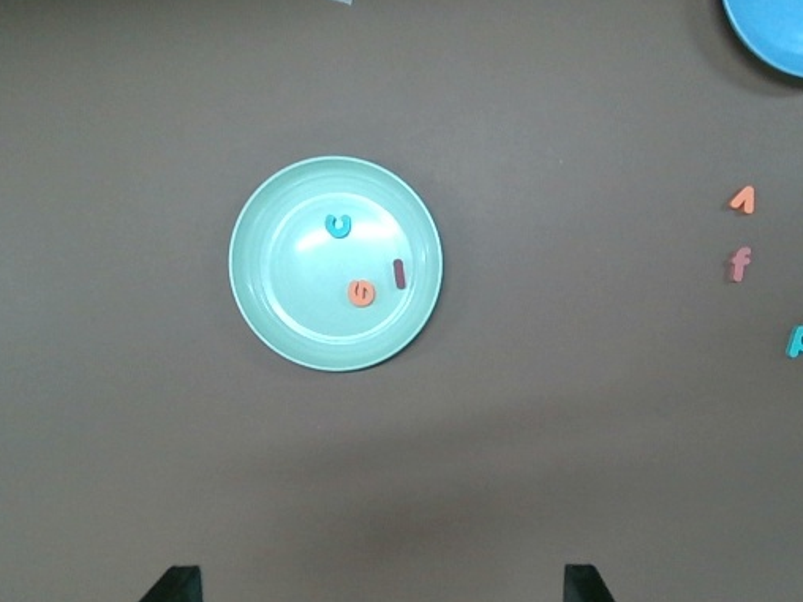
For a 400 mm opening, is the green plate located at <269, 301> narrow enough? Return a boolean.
true
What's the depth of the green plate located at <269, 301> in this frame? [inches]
The depth is 23.0 in.
